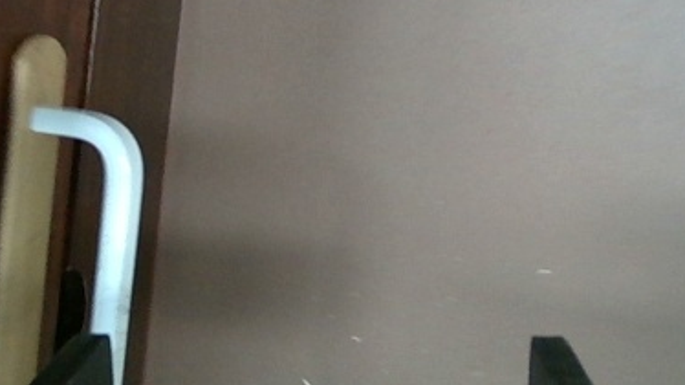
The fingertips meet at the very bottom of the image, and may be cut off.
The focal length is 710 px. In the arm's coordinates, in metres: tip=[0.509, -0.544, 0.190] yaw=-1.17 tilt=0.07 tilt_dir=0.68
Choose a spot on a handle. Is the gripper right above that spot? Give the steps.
Handle: at (119, 246)
Where the gripper would land: (353, 221)
Offset right in the picture ≈ -0.063 m
Offset up in the picture ≈ 0.021 m (measured parallel to the ground, though from here the point appears below the landing spot)
Picture right, in the arm's axes = (cos(yaw), sin(yaw)) = (cos(-1.17), sin(-1.17)) = (0.390, -0.921)
Picture up, in the arm's axes = (-sin(yaw), cos(yaw)) = (0.921, 0.390)
Move = offset right × picture right + offset up × picture up = -0.063 × (0.390, -0.921) + 0.021 × (0.921, 0.390) = (-0.005, 0.066) m
Goal = tip + move = (0.509, -0.544) + (-0.005, 0.066) = (0.504, -0.478) m
Length of the move = √((-0.005)² + 0.066²) = 0.066 m
Lined up (within 0.02 m)? 0.066 ≥ 0.02, so no
